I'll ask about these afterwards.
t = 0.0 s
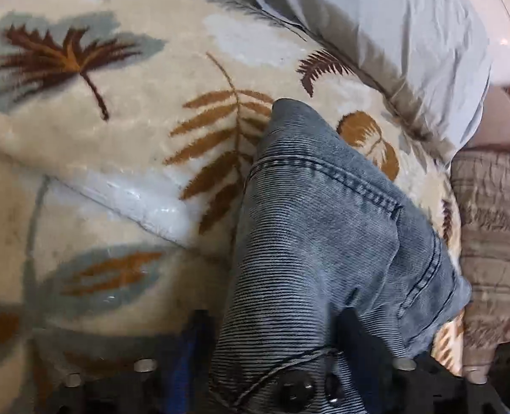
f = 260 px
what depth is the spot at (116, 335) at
About 9.3 cm

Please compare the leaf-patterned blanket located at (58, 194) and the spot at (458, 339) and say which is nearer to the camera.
The leaf-patterned blanket located at (58, 194)

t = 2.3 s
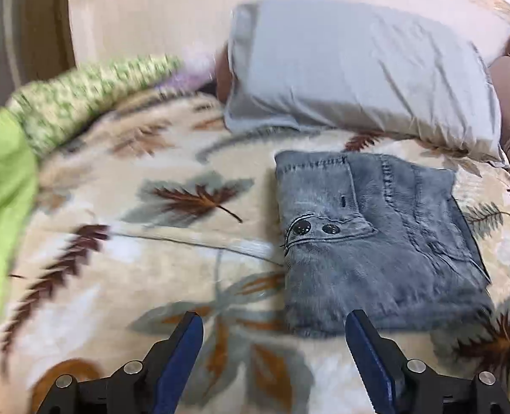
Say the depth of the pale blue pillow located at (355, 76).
About 44.3 cm

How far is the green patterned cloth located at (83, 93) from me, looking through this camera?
About 48.4 cm

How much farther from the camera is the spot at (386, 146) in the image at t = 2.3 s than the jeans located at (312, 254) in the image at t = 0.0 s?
34.0 cm

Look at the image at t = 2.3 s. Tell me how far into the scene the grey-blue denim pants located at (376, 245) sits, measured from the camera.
About 20.9 cm

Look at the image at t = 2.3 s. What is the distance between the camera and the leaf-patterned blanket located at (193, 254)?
About 26.8 cm

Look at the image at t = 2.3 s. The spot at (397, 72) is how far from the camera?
About 43.4 cm

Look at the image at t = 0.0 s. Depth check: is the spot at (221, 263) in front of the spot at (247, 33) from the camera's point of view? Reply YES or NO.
YES

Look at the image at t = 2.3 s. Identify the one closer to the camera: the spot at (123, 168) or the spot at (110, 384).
The spot at (110, 384)

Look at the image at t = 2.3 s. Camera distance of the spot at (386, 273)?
About 19.0 cm

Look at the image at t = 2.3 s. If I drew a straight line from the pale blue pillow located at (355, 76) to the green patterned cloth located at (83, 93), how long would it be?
About 58.6 cm

